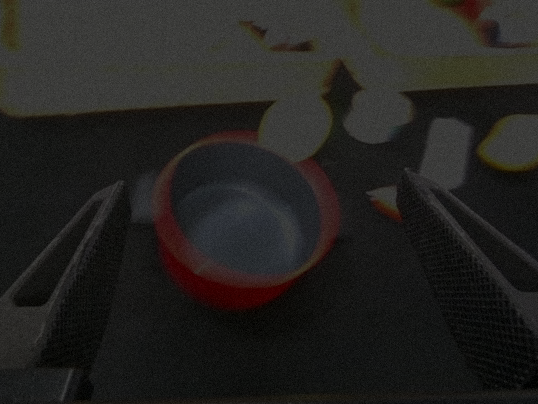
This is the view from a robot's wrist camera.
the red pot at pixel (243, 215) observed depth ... 369 millimeters
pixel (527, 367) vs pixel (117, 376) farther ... pixel (117, 376)
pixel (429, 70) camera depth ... 548 millimeters
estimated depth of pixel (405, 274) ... 384 millimeters
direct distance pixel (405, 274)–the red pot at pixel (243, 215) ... 175 millimeters
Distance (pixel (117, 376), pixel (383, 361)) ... 223 millimeters
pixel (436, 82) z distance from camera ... 579 millimeters
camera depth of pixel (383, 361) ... 326 millimeters
